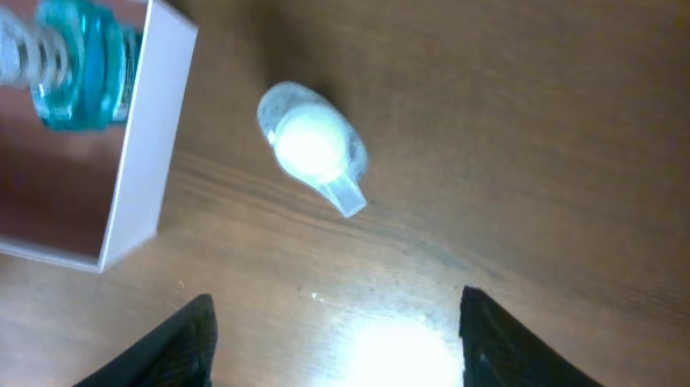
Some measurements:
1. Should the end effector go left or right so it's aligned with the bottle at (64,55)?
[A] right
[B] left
B
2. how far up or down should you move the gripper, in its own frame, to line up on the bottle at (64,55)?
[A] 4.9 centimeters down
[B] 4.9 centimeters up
B
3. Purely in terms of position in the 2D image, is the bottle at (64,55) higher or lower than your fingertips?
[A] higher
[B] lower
A
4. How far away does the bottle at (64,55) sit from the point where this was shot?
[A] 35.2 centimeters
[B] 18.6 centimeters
B
